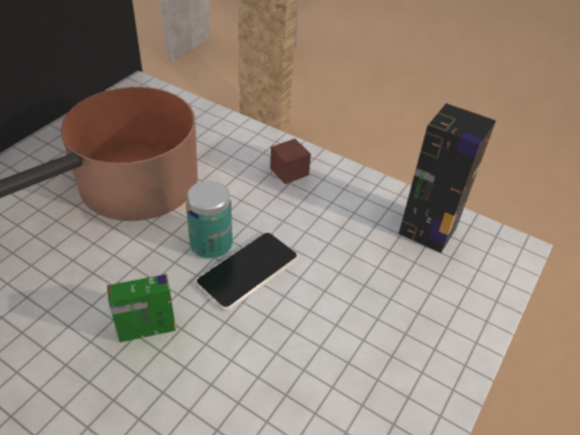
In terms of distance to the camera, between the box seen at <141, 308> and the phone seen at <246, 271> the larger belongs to the phone.
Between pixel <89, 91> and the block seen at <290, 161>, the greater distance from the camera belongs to pixel <89, 91>.
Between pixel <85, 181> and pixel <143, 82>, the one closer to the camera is pixel <85, 181>.
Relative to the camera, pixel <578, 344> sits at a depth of one thousand eight hundred ten millimetres.
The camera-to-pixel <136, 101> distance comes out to nine hundred forty-four millimetres.
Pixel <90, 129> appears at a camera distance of nine hundred twenty-seven millimetres.
